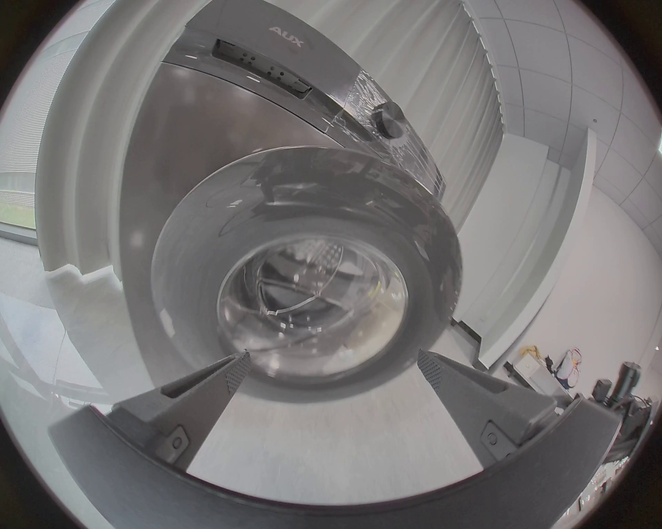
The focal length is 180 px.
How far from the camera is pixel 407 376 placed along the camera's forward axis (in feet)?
2.865

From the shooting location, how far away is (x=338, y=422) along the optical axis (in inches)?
19.99

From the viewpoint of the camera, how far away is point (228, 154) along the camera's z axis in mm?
160

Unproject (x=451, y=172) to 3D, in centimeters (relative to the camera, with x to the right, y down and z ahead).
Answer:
(106.3, -80.1, 128.3)

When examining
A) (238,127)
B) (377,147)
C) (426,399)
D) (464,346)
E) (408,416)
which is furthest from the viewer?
(464,346)

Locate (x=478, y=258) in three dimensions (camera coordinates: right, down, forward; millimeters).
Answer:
(1930, -70, 1911)

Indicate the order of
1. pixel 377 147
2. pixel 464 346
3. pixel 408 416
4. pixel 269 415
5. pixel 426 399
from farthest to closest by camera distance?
1. pixel 464 346
2. pixel 426 399
3. pixel 408 416
4. pixel 269 415
5. pixel 377 147

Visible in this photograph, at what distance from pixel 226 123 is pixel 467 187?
227.5 cm

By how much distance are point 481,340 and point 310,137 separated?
2828 millimetres

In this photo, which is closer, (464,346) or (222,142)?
(222,142)

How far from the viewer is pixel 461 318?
6.738 ft

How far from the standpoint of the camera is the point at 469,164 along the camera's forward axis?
1.384m

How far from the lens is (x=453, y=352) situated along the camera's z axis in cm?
138.4

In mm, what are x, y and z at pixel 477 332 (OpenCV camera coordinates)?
(1992, 934, 1900)

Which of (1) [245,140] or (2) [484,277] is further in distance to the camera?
(2) [484,277]

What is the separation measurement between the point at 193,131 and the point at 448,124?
1573 millimetres

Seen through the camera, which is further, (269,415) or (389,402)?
(389,402)

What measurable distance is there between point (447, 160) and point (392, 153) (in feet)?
4.623

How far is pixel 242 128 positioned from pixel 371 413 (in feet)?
3.006

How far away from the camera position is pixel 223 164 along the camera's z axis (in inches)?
6.45

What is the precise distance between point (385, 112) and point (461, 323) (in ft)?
9.106

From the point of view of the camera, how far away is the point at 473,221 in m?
1.950

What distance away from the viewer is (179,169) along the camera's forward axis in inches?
5.54
